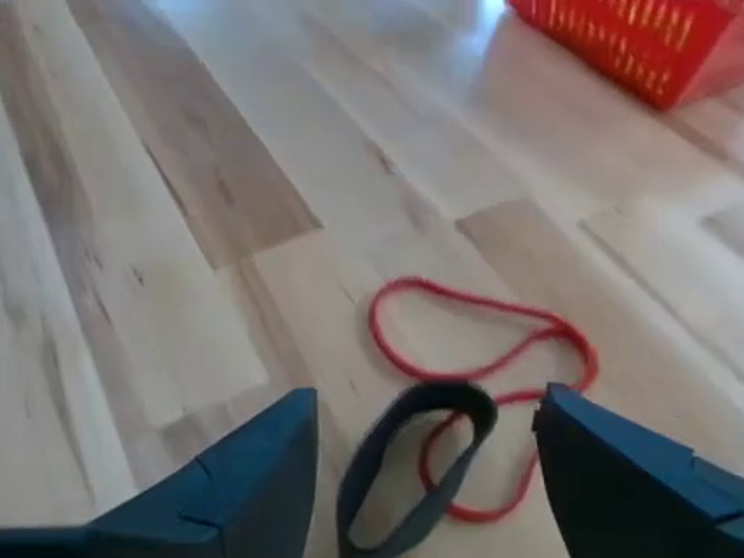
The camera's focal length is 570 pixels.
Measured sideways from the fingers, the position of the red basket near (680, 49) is 4.8 inches to the right.
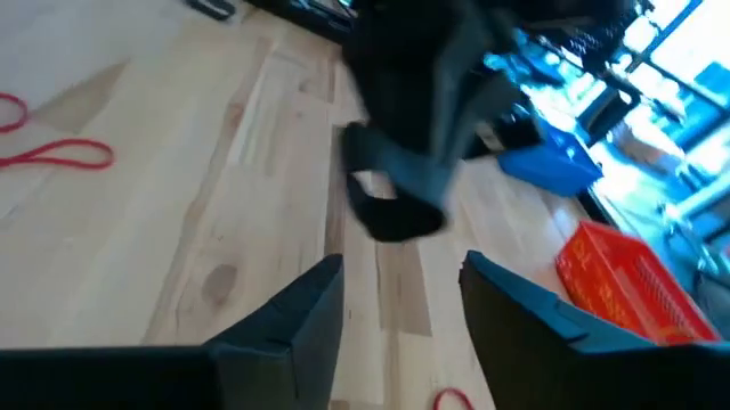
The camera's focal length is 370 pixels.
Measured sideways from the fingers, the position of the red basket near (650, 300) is 11.5 inches to the right.
